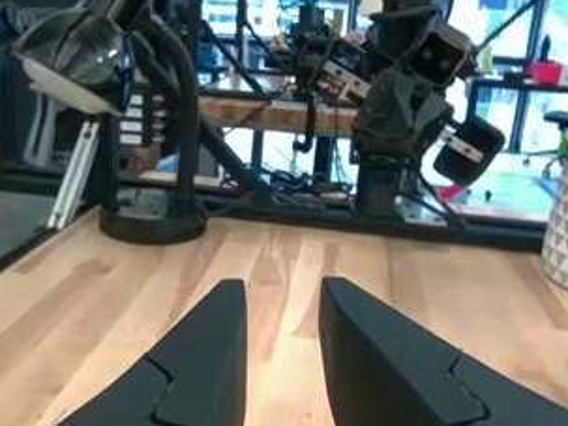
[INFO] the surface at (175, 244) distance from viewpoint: 676 mm
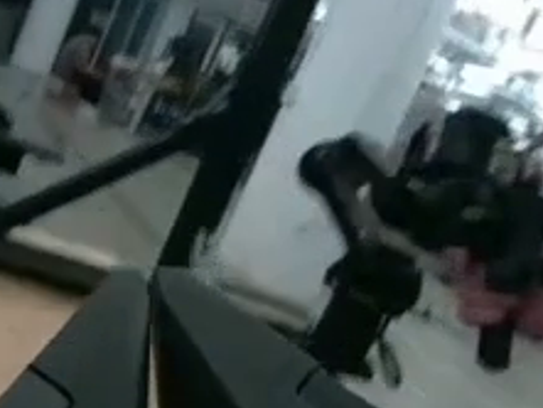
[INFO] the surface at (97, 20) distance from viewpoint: 4426 mm
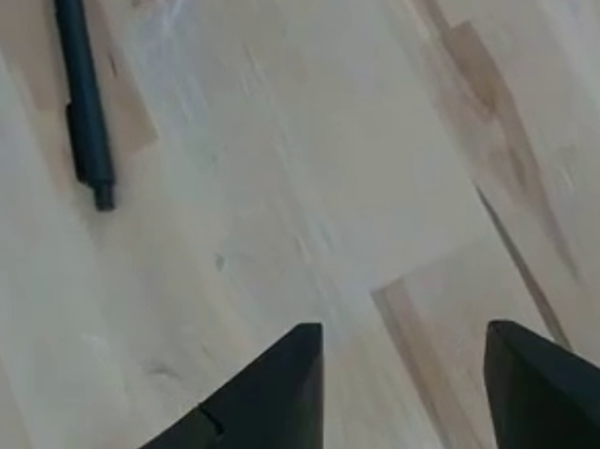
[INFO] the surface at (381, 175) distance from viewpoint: 208 mm
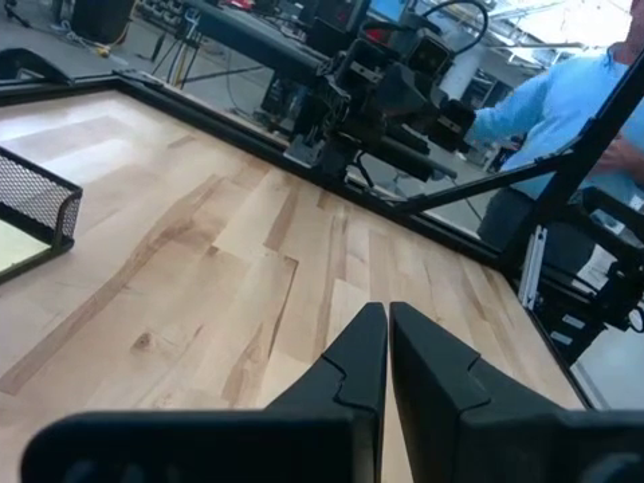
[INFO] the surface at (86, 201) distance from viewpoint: 350 mm
